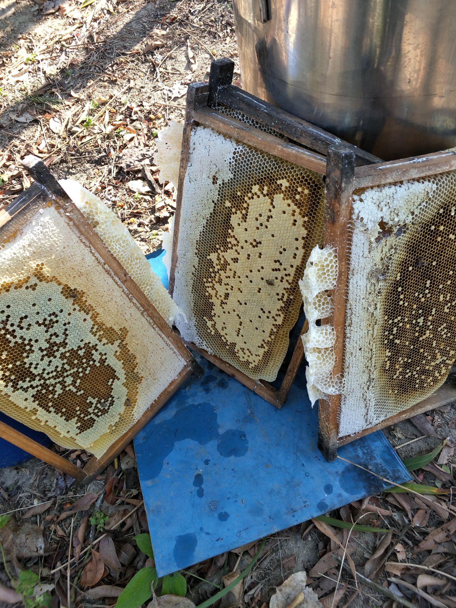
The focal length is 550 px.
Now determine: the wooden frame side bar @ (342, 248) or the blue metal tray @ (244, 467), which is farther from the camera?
The blue metal tray.

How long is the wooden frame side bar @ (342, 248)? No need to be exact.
Approx. 41 centimetres.

